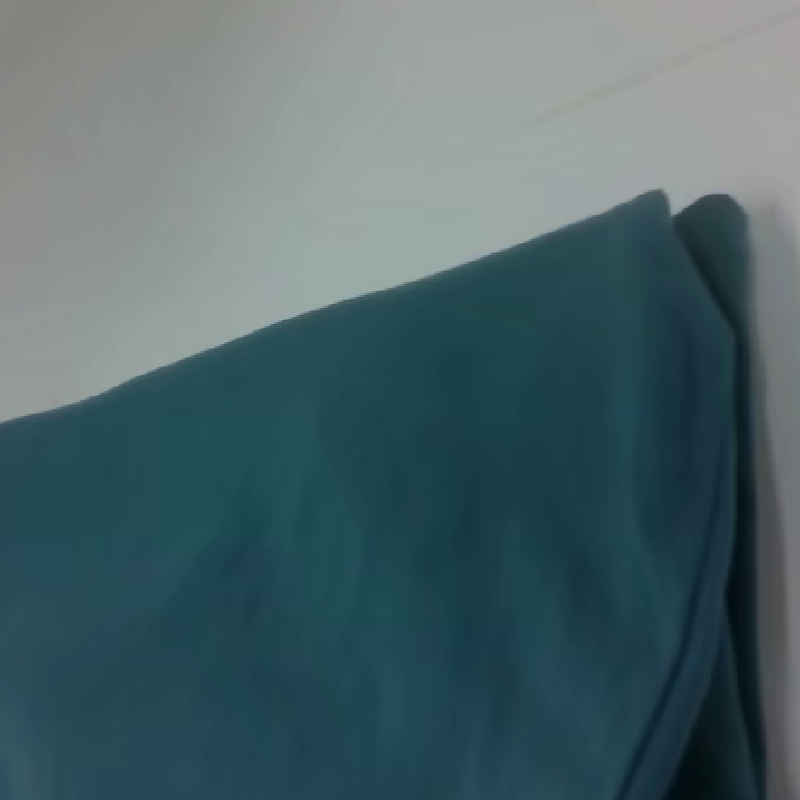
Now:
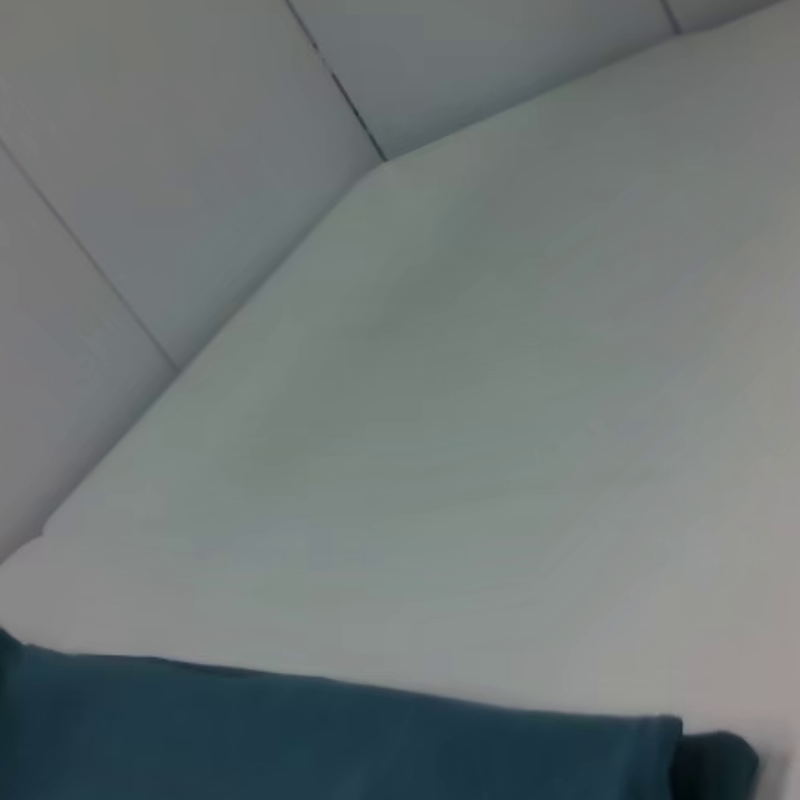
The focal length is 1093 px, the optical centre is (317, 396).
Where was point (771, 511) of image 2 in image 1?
[230, 291]
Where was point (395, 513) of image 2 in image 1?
out of view
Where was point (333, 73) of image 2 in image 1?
out of view
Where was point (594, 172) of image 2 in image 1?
[94, 6]
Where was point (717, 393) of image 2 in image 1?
[192, 197]
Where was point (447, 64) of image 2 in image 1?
out of view
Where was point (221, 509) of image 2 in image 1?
out of view
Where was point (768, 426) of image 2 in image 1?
[228, 217]
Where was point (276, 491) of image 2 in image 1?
out of view
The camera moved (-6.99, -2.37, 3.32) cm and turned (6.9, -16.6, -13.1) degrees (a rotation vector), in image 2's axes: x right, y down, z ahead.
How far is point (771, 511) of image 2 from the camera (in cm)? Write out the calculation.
Match in image 1: (230, 291)
Lens distortion: small
Without the rotation = (230, 291) rotated by (-6.9, 16.6, 13.1) degrees = (559, 441)
Shift in x = 559 − 771 = -212 px
Pixels from centre = 559 − 317 = 242 px
Depth = (focal length × move right − pixels from centre × move ahead) ÷ shift = (1093 × (-6.99) − 242 × 3.32) ÷ (-212) = (-7640.07 − 803.44) ÷ (-212) = -8443.51 ÷ (-212) = 39.8 cm
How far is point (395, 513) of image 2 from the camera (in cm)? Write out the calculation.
Match in image 1: out of view, so can't triangulate
Depth ≈ 57.4 cm
